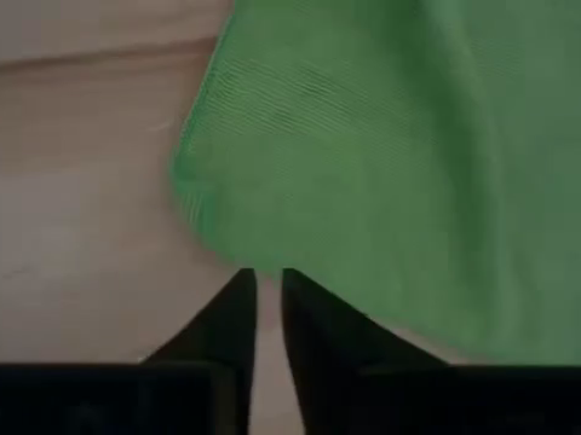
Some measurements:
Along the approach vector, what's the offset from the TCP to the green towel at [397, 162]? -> Approximately 9.6 cm.
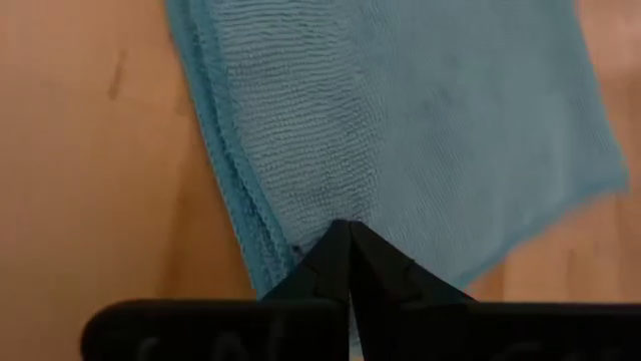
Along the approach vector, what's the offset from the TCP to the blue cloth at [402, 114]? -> Approximately 1.7 cm.
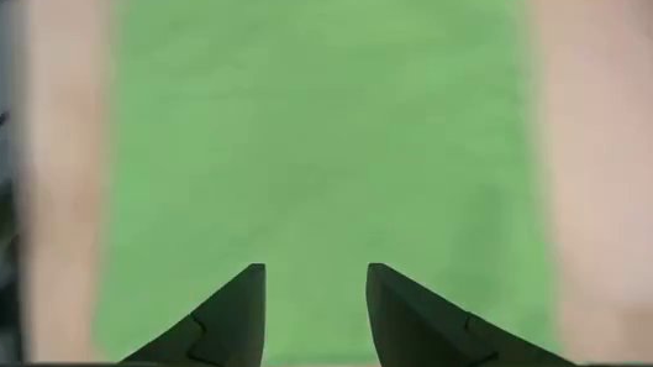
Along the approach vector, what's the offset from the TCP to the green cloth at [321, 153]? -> Approximately 16.3 cm.
